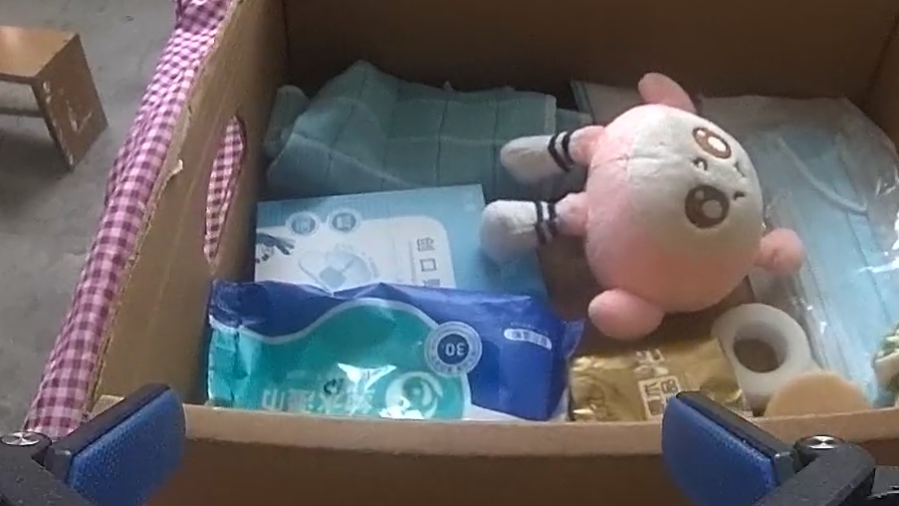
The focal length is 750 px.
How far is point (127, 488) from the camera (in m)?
0.11
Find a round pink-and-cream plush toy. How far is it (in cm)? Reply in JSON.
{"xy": [667, 217], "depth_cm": 29.3}
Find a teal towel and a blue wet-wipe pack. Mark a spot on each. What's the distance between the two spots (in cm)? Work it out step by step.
Teal towel: at (373, 132), depth ≈ 37.2 cm
Blue wet-wipe pack: at (379, 348), depth ≈ 27.7 cm
Offset in the image plane ≈ 9.2 cm
Depth offset = 37.2 − 27.7 = 9.5 cm
Total distance = √(offset in the image plane² + depth offset²) = √(9.2² + 9.5²) = 13.2 cm
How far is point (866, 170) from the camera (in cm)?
36.3
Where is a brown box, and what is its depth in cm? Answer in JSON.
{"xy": [468, 6], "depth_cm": 38.6}
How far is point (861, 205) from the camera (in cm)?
35.1
